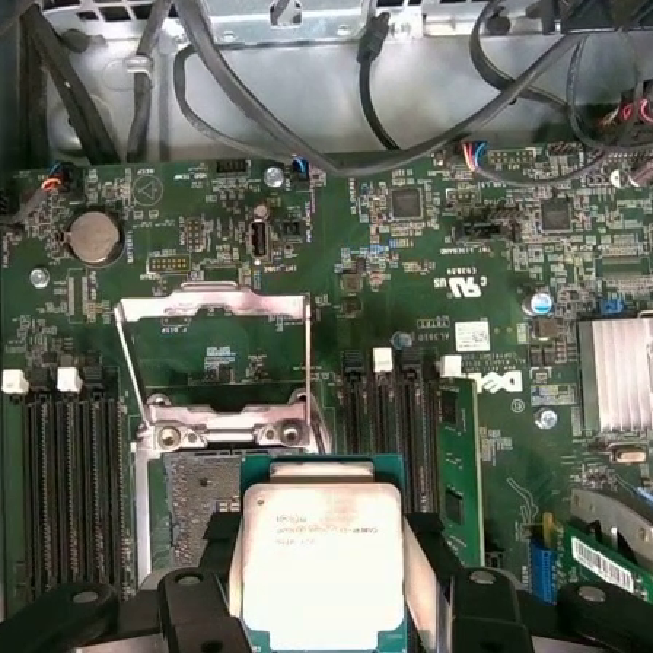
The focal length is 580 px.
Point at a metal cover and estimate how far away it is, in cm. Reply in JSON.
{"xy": [649, 372], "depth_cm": 21.2}
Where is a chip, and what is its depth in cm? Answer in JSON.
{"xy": [405, 200], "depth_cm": 22.7}
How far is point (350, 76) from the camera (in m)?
0.242
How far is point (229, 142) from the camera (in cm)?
18.0
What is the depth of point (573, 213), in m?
0.226
